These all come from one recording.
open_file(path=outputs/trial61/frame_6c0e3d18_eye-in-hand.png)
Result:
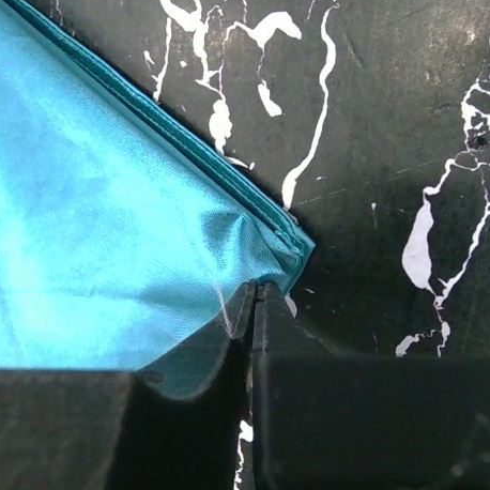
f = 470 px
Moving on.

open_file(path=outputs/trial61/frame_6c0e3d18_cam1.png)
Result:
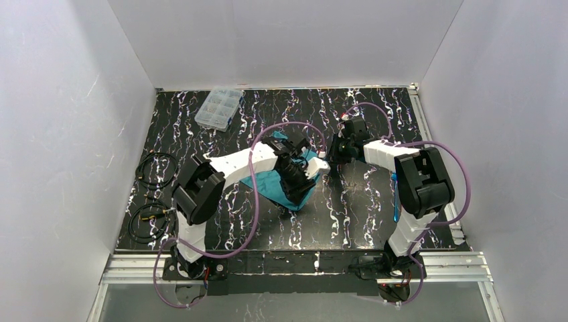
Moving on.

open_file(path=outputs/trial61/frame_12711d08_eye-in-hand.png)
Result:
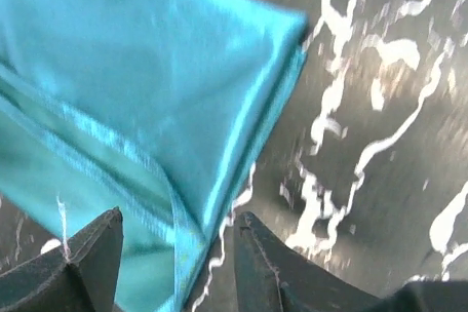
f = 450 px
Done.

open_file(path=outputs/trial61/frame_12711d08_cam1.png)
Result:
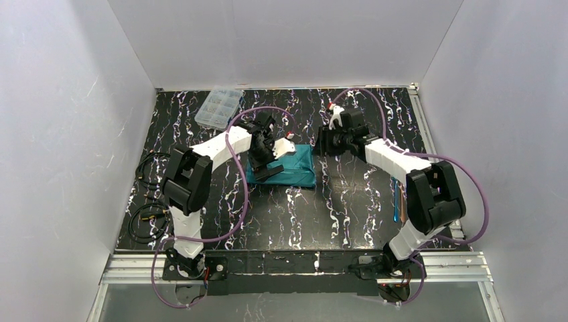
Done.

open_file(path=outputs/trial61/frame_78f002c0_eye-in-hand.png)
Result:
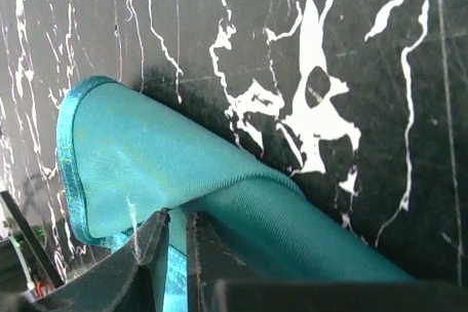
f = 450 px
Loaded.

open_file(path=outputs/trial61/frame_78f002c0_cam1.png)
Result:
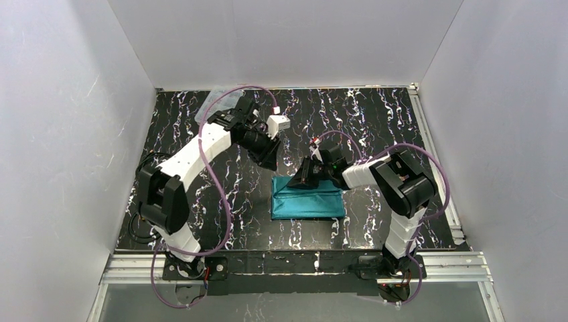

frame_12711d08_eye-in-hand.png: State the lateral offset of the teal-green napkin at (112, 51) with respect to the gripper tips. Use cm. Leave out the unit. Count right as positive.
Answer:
-3.9
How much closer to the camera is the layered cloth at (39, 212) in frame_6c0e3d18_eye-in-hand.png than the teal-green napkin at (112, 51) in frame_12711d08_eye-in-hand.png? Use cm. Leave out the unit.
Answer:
5.2
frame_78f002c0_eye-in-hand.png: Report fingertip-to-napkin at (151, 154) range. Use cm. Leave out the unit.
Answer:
2.5
